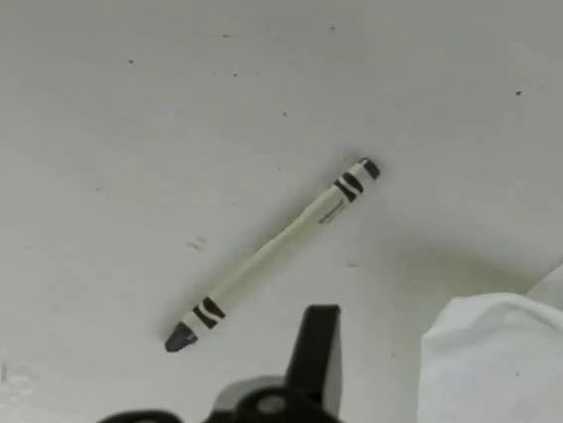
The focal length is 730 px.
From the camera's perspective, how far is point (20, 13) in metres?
0.243

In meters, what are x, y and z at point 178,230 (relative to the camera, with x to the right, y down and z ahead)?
(-0.032, 0.006, 0.241)

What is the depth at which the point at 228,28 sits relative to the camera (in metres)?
0.248

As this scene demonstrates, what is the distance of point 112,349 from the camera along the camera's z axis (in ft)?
0.774

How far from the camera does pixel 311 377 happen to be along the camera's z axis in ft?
0.413

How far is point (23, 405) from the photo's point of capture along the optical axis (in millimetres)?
233

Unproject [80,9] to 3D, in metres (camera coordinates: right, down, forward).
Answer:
(-0.062, -0.063, 0.244)

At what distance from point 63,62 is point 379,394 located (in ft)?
0.482

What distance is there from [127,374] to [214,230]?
0.052m

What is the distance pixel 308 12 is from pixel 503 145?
0.082 metres

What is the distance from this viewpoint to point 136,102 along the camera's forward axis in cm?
24.3

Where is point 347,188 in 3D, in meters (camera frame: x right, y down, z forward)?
(0.022, -0.008, 0.243)

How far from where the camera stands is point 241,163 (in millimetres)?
244

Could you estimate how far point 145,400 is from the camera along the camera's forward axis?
23.5 centimetres

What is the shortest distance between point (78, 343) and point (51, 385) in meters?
0.015

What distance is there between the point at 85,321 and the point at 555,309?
0.519 ft

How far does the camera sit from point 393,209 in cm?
24.8

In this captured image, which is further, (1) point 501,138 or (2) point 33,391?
(1) point 501,138

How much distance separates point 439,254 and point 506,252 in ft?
0.082
